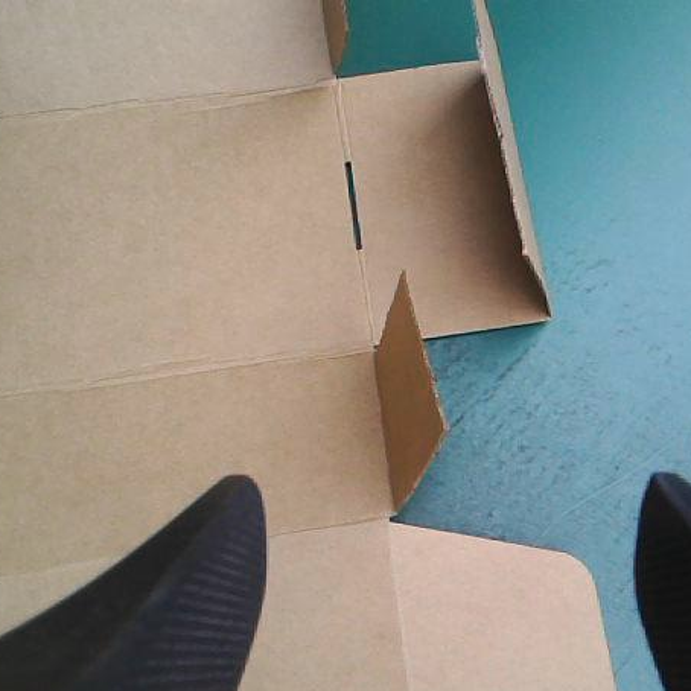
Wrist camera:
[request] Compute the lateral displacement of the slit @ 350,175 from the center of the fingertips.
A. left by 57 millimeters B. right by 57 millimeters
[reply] A.
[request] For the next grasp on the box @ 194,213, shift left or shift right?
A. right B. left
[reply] B.
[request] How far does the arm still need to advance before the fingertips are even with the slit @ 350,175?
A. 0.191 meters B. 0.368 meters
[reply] B.
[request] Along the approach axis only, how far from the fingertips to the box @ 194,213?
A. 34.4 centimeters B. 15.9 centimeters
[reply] A.
